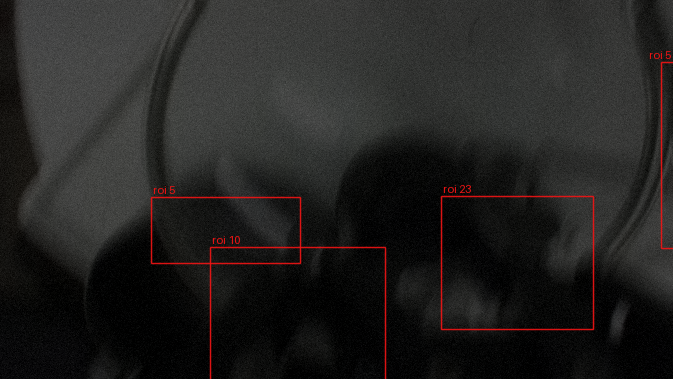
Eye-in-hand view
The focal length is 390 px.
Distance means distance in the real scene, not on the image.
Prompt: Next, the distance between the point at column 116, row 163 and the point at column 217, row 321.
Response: The direct distance between the point at column 116, row 163 and the point at column 217, row 321 works out to 384 millimeters.

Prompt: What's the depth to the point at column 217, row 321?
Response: In this image, the depth of the point at column 217, row 321 is roughly 94 millimeters.

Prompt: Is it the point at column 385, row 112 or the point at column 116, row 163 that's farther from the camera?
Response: Of the point at column 385, row 112 and the point at column 116, row 163, the more remote from the camera is the point at column 116, row 163.

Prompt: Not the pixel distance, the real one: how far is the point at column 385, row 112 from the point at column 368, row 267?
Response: Taking depth into account, the point at column 385, row 112 and the point at column 368, row 267 are 242 millimeters apart.

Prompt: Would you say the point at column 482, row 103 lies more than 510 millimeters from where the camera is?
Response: no

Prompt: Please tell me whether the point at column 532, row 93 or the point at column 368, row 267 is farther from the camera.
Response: Between the point at column 368, row 267 and the point at column 532, row 93, the one that lies farther from the camera is the point at column 532, row 93.

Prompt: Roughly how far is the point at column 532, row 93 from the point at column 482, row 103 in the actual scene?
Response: As the crow flies, the point at column 532, row 93 to the point at column 482, row 103 is 39 millimeters.

